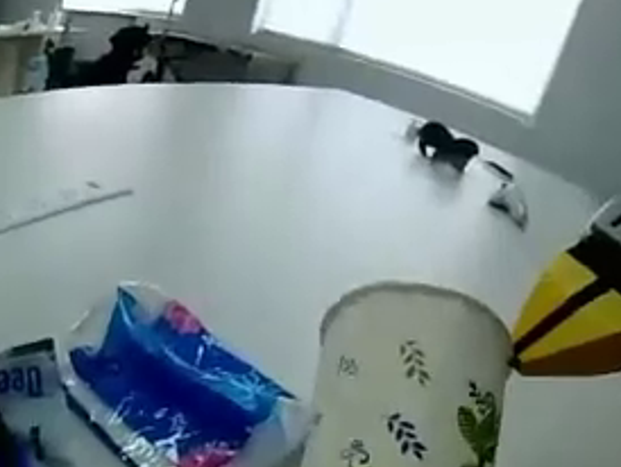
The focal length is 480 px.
How far from the camera would you say the paper cup at (402, 431) is in centimeters? No need to be exact. Write numbers in words. eleven centimetres
Which is at less depth: point (454, 98) or the white table at (182, 191)? the white table at (182, 191)
What's the camera's distance to point (282, 438) in centimeters? No need to be exact. Write numbers in words. twenty-three centimetres
Of point (395, 48) and point (300, 134), which sits deeper in the scene? point (395, 48)
So how far away from us is point (116, 252) in this picture in centimeters? No need to be exact. Write numbers in words. thirty-nine centimetres
Tell me if point (488, 182) is beyond 200 centimetres from the camera. Yes or no? no
Checking: how far is point (270, 1) from my camera right now in centimeters? No need to be exact. Write numbers in words. two hundred sixty-nine centimetres
Give an estimate of the distance between point (454, 98) and the white table at (182, 191). Report lengths in centimeters. No need to be exact. Write numbers in words. two hundred four centimetres
